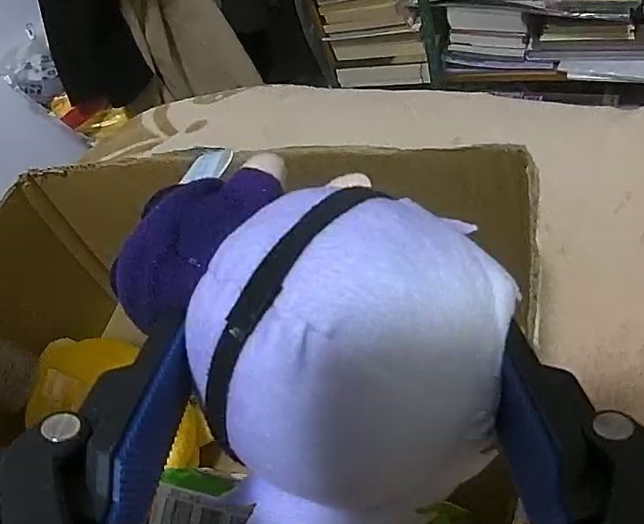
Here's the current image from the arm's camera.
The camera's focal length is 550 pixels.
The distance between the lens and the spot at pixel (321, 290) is 0.092 m.
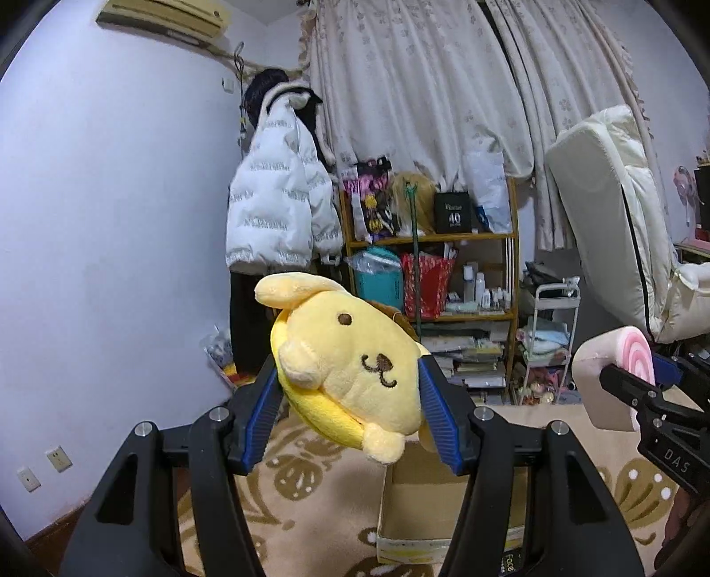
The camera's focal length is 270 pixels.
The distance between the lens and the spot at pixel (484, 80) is 0.867 m.
